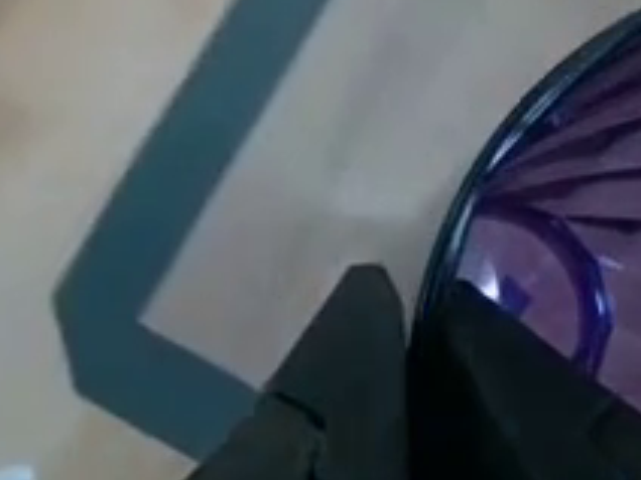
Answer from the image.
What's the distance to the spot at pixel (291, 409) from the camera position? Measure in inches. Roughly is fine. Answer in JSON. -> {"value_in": 3}
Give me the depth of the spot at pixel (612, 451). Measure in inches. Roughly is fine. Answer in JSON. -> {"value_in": 3}
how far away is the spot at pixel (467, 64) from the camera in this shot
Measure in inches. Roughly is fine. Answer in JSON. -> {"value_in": 12}
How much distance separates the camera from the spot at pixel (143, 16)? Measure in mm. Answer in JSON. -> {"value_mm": 286}
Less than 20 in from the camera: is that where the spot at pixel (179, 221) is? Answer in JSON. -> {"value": true}
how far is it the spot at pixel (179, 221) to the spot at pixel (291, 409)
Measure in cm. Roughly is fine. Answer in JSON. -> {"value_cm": 21}
